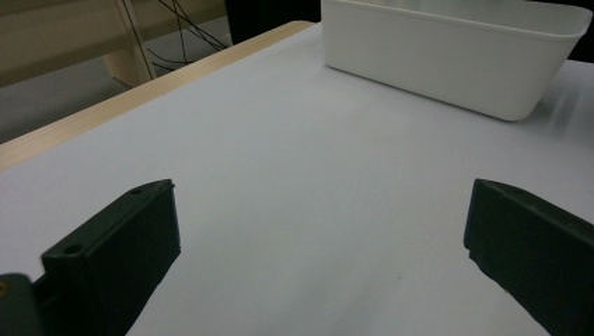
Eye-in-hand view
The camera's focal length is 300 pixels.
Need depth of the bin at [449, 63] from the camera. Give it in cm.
Approximately 32.4 cm

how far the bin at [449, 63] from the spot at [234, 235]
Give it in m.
Approximately 0.283 m

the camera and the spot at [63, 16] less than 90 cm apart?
No

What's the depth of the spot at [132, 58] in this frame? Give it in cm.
Approximately 156.8 cm

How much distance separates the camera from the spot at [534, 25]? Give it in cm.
Approximately 34.9 cm

